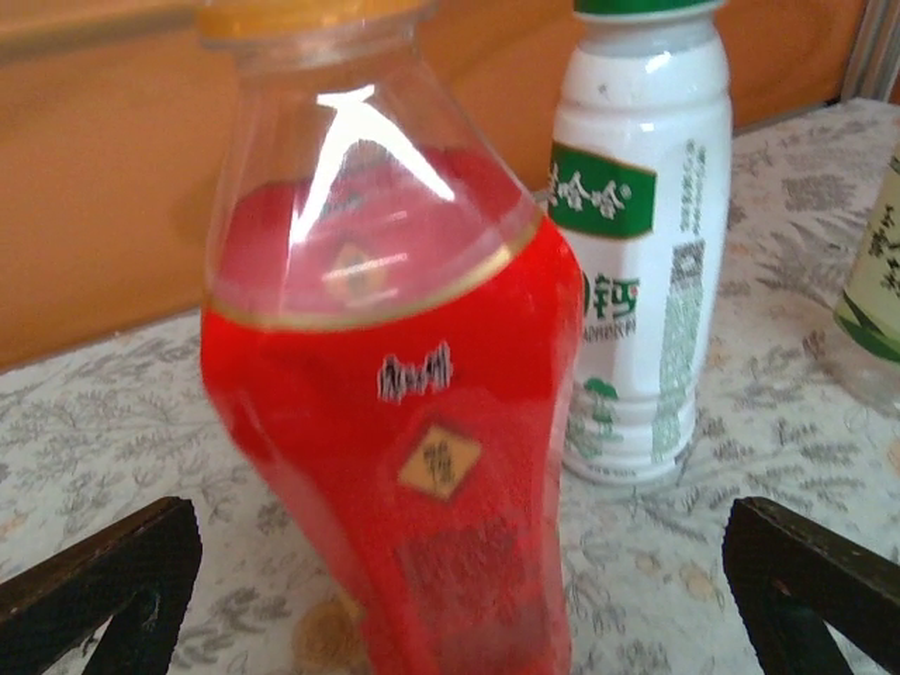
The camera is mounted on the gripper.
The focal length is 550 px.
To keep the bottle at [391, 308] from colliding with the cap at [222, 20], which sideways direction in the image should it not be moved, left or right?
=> left
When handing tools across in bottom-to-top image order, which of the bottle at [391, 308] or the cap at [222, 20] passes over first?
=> the bottle
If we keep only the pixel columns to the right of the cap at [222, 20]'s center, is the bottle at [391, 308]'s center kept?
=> yes
